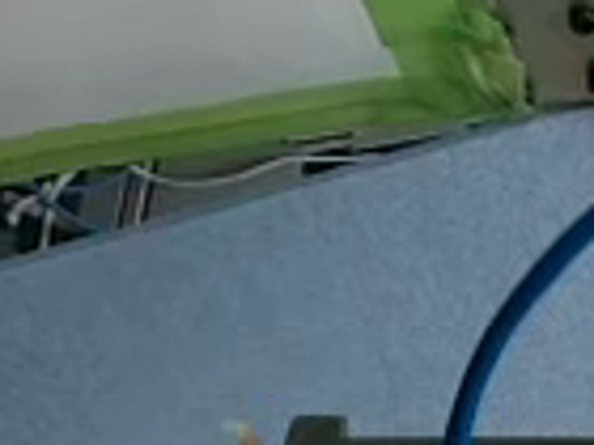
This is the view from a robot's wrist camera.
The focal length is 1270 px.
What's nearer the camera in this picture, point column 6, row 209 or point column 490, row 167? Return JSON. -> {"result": "point column 490, row 167"}
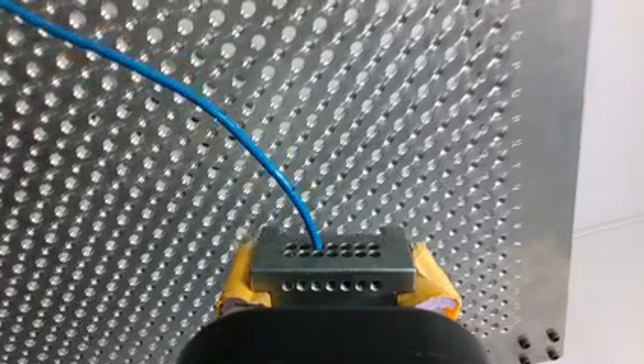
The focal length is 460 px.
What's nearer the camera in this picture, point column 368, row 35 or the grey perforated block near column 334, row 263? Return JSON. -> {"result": "grey perforated block near column 334, row 263"}
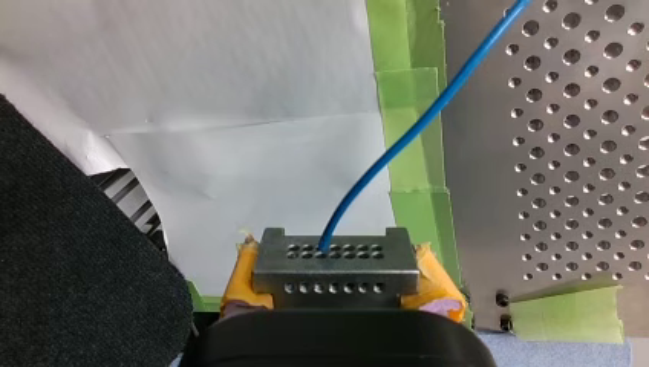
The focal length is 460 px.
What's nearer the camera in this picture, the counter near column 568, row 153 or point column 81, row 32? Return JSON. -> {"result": "counter near column 568, row 153"}
